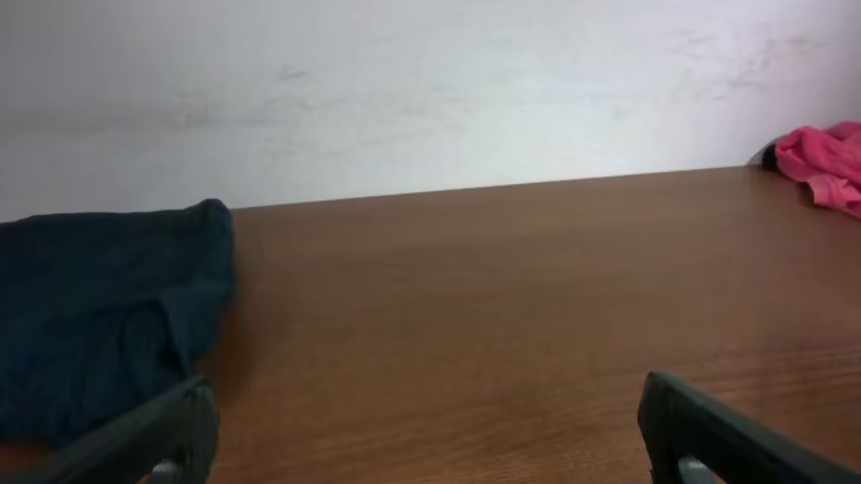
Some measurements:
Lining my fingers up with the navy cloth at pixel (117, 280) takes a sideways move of twenty-seven centimetres left.
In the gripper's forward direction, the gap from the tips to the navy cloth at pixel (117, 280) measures twenty-four centimetres.
